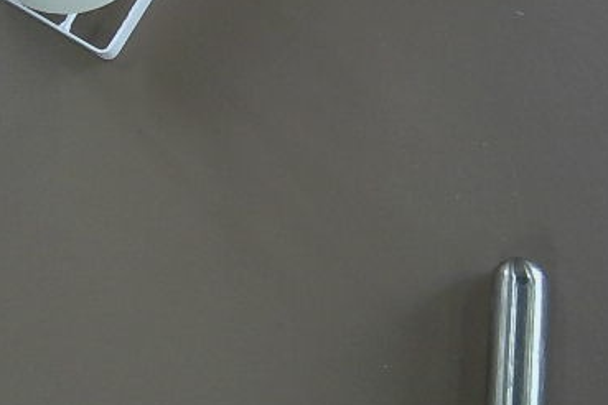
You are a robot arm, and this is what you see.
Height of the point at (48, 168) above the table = 0.000 metres
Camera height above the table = 0.370 metres
